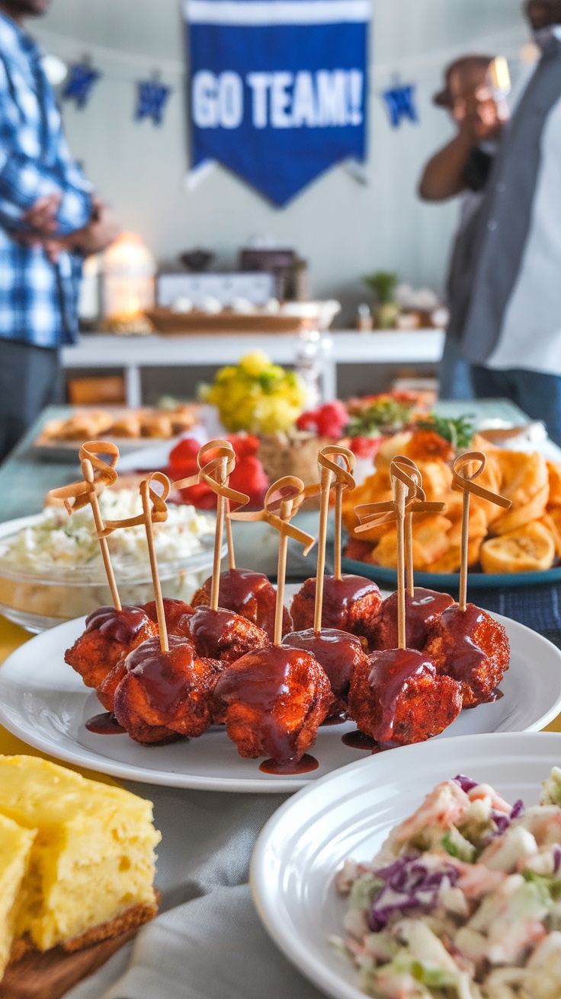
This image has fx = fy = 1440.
I want the one farther from the camera, the lit candle lantern or the point at (530,483). Use a full sentence.

Given the lit candle lantern and the point at (530,483), the farther one from the lens is the lit candle lantern.

How far back from the lens is the point at (370,282)? No need to be exact. Use a full sentence.

The point at (370,282) has a depth from the camera of 4.4m.

Estimate the distance between the camera and the wooden serving tray located at (220,323). No need to be exact. Use a full sentence.

The z-distance from the camera to the wooden serving tray located at (220,323) is 3.3m.

Work out how far the white console table is from the camera's viewpoint. No need to be exact. Use a full sentence.

In camera coordinates, the white console table has a depth of 4.1m.

